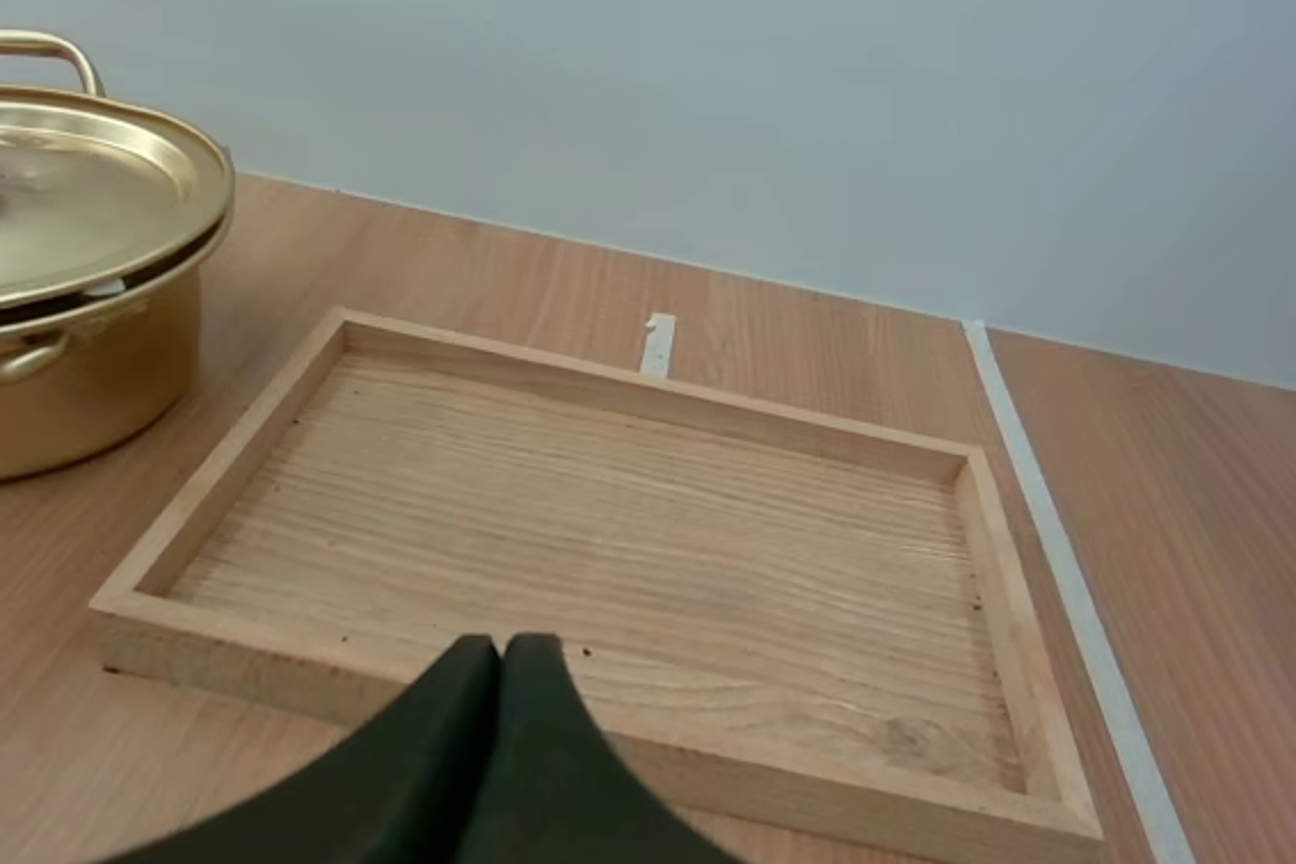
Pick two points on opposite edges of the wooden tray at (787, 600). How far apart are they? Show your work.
Physical size ≈ 25.8 cm
Edges: (188, 484), (1050, 674)
Size in the image = √((1050 - 188)² + (674 - 484)²) = 883 px
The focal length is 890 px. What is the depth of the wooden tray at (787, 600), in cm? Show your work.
Distance from the camera = focal length · physical size / size in the image = 890 · 25.8 / 883 = 26.0 cm
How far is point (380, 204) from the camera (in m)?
0.48
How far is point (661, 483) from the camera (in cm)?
31.9
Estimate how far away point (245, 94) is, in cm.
45.4
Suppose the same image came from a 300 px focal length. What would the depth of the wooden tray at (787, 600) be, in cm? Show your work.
Distance from the camera = focal length · physical size / size in the image = 300 · 25.8 / 883 = 8.8 cm
